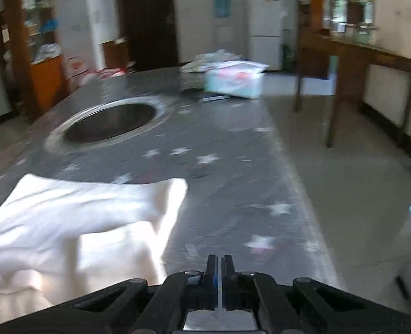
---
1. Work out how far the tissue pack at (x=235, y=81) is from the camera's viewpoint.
Approx. 56.9 centimetres.
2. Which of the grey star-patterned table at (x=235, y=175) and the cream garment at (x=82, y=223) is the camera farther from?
The grey star-patterned table.
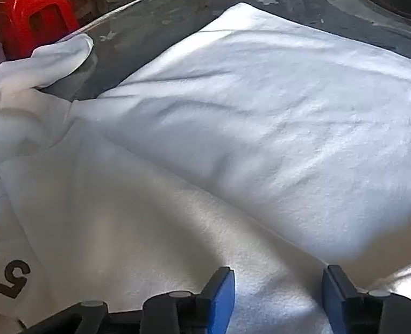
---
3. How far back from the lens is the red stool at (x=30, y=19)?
Approx. 164.7 centimetres.
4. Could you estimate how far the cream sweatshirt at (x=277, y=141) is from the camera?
Approx. 23.6 centimetres.
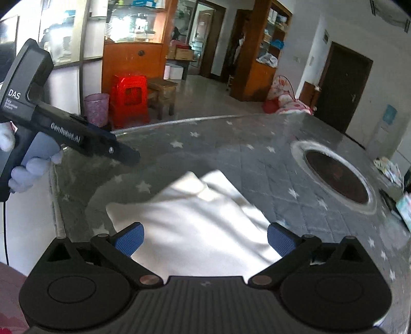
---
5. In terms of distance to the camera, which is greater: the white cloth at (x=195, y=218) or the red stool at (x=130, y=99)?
The red stool.
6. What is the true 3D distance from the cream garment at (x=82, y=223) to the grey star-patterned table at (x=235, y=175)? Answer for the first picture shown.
Approx. 20.0 centimetres.
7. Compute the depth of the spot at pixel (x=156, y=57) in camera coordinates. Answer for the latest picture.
Approx. 178.2 centimetres.
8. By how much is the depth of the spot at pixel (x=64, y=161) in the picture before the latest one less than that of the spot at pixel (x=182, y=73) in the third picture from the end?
67.5 centimetres.
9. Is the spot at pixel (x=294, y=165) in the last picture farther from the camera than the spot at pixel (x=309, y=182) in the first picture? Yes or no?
No.
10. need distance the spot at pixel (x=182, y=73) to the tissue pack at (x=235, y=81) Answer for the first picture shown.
Approx. 41.8 centimetres.
